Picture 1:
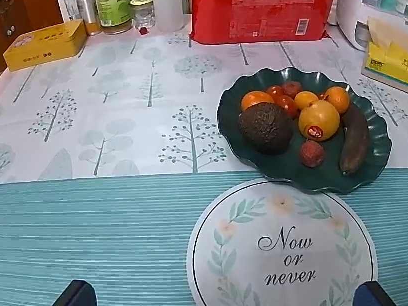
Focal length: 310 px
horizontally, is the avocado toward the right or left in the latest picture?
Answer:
right
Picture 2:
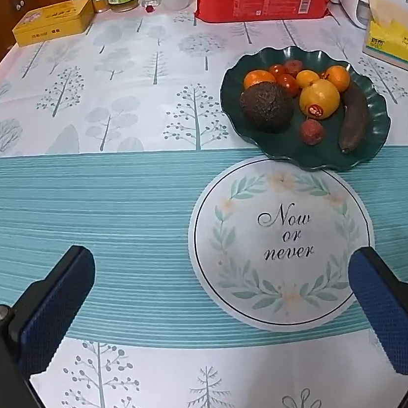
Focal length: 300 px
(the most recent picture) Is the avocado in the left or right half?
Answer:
right
